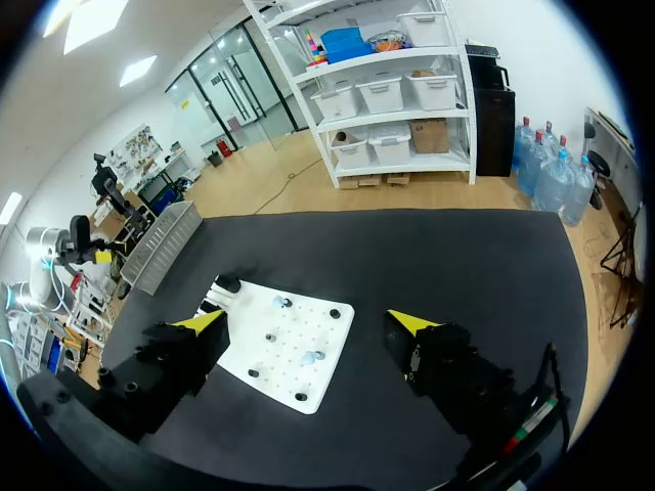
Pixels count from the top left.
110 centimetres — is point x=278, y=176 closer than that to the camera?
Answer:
Nope
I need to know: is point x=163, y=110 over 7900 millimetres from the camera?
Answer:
Nope
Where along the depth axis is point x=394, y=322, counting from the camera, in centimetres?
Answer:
Looks like 9.1 centimetres.
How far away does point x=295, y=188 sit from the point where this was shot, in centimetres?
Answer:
It's roughly 211.2 centimetres from the lens.
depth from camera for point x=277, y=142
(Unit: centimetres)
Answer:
It's roughly 338.7 centimetres from the lens.
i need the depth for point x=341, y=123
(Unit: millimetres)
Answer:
Close to 1326 millimetres.
